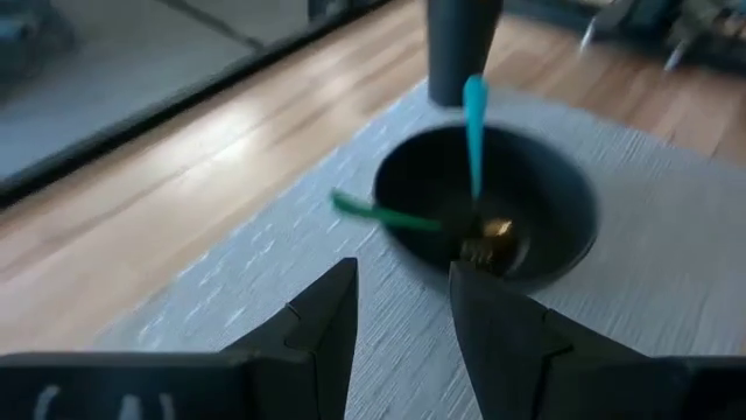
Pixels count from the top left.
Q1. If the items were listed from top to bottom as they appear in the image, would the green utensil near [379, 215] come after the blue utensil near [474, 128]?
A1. yes

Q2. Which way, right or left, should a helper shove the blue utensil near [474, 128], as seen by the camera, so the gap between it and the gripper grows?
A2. right

